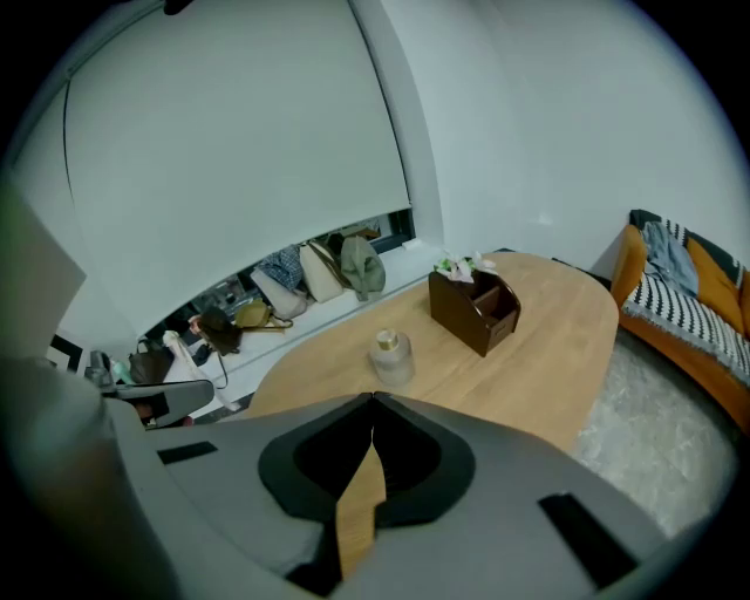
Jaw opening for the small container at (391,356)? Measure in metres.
That'd be about 0.059 m.
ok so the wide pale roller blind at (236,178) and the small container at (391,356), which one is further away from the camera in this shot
The wide pale roller blind, I'd say.
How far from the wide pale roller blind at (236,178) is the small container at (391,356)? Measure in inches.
approx 34.9 in
